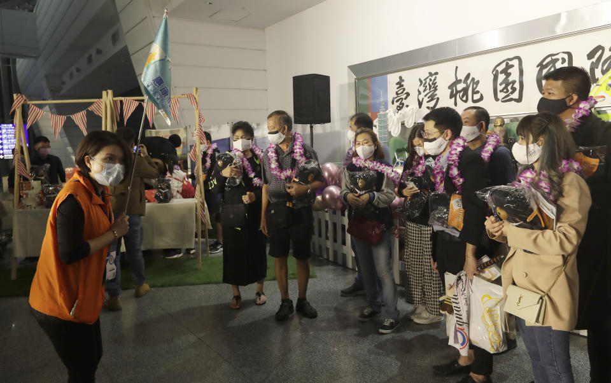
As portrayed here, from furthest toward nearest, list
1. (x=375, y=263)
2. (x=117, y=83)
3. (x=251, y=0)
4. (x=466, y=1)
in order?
(x=117, y=83) → (x=251, y=0) → (x=466, y=1) → (x=375, y=263)

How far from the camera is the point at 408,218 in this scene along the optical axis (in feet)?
9.74

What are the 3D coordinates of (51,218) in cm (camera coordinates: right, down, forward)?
(-98, 10, 166)

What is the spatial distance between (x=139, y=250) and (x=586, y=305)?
355 cm

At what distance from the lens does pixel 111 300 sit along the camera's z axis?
3730 millimetres

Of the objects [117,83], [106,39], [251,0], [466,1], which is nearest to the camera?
[466,1]

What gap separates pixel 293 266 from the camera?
4.90 m

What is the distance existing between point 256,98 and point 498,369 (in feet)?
19.5

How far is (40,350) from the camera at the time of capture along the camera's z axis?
119 inches

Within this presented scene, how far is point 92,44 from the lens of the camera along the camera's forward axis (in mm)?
8648

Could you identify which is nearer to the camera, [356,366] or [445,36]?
[356,366]

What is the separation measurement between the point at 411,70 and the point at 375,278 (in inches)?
102

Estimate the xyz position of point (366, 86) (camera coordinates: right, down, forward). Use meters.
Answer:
(0.77, -1.32, 5.45)

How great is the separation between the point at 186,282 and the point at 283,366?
210 cm

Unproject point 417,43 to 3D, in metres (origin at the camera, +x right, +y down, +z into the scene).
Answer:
(1.25, -1.65, 4.82)

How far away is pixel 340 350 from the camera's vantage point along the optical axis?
2840 mm

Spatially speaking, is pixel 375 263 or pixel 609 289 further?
pixel 375 263

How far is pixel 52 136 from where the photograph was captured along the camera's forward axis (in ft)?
29.6

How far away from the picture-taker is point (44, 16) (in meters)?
8.77

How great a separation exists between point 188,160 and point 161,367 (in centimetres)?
466

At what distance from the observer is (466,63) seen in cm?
429

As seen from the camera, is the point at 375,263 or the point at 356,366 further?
the point at 375,263

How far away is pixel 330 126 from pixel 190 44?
2.60 meters
